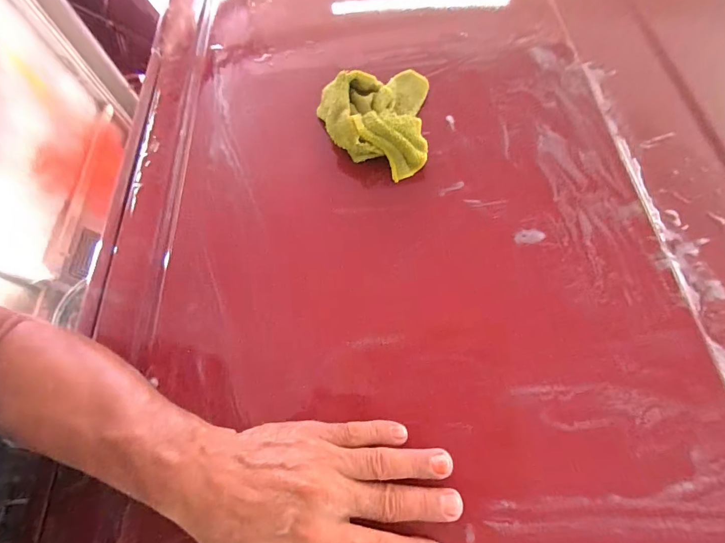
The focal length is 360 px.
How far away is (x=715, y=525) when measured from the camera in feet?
0.759

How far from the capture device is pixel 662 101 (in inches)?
38.67

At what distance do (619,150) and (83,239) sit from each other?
219.6cm

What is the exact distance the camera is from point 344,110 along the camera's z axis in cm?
35.1

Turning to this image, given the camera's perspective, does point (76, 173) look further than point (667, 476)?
Yes

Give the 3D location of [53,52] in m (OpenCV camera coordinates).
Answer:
(-1.468, -1.046, 1.747)

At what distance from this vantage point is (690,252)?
1.006 feet

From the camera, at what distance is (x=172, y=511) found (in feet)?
0.761

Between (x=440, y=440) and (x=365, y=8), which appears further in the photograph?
(x=365, y=8)

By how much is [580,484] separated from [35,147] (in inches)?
91.27

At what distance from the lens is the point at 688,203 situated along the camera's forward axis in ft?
1.069

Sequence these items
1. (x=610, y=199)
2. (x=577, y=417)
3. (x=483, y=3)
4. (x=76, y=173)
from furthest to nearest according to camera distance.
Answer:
1. (x=76, y=173)
2. (x=483, y=3)
3. (x=610, y=199)
4. (x=577, y=417)

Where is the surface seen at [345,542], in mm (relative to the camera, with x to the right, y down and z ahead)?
(-10, 164, 219)

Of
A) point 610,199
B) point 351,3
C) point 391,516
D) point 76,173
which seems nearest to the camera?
point 391,516

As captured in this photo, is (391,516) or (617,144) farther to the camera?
(617,144)

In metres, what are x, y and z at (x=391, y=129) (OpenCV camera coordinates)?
(0.028, -0.134, 0.335)

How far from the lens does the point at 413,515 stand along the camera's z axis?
0.240 metres

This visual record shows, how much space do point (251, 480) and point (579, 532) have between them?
0.219m

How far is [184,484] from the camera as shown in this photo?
229mm

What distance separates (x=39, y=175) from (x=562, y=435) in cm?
226.7

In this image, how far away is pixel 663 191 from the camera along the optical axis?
1.086 feet

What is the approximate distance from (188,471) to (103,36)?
2.805 metres

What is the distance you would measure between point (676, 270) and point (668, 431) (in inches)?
5.28
